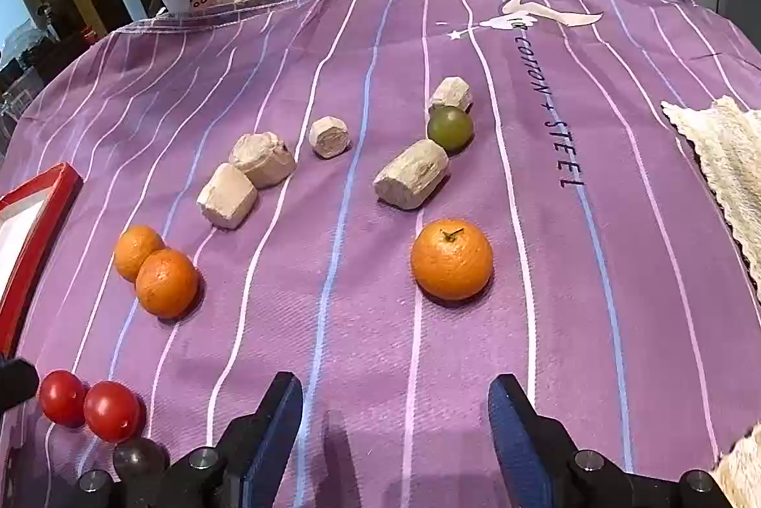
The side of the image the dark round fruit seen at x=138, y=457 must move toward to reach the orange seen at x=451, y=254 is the right.
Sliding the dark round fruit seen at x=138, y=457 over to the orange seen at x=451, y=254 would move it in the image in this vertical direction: up.
